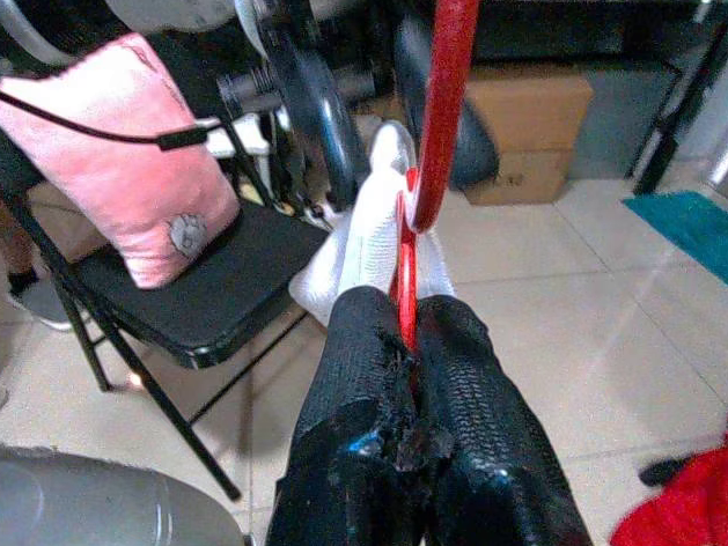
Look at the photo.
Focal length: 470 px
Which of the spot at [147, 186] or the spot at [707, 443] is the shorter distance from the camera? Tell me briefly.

The spot at [147, 186] is closer.

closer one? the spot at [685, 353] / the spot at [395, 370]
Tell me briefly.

The spot at [395, 370] is nearer.

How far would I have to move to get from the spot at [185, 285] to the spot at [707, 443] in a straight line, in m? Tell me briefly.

~1.066 meters

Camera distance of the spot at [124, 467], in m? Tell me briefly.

Roughly 0.358 meters.

